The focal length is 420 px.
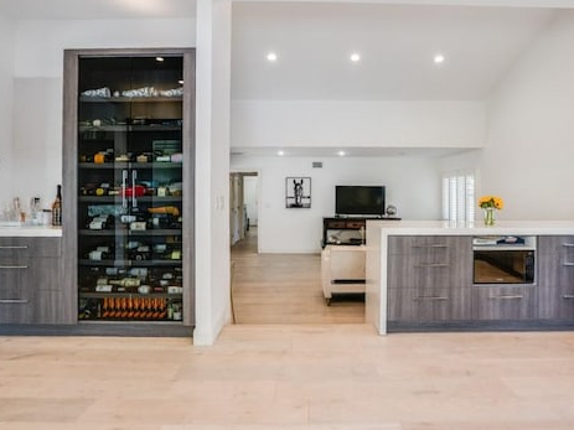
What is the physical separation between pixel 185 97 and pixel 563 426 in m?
3.12

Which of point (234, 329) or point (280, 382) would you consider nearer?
point (280, 382)

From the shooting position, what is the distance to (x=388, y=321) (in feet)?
11.0

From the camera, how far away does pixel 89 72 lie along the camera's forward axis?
11.2ft

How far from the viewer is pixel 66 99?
10.8 feet

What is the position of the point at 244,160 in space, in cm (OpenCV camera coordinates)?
(-99, -129, 991)

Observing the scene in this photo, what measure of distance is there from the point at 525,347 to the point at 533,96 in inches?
159

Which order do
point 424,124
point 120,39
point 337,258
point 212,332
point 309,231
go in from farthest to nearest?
point 309,231 > point 424,124 > point 337,258 > point 120,39 > point 212,332

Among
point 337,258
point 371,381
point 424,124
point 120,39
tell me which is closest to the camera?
point 371,381

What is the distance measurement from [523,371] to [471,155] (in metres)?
6.00

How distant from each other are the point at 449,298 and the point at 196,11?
3.08m

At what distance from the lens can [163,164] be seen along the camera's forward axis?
3487 millimetres

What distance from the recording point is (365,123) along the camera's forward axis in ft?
24.0

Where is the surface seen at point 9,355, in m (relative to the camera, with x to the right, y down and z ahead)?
(-1.98, 1.00, 3.05)

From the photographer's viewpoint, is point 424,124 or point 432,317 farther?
point 424,124

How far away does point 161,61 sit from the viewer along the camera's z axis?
341cm

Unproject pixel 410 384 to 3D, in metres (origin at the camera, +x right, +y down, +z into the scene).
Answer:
(0.75, 1.02, 2.48)

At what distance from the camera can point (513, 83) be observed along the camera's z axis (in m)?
6.15

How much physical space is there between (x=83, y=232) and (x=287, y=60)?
399 centimetres

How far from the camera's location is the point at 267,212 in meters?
9.92

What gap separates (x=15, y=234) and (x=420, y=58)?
548cm

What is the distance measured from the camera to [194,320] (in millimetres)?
3284

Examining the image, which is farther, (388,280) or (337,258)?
(337,258)
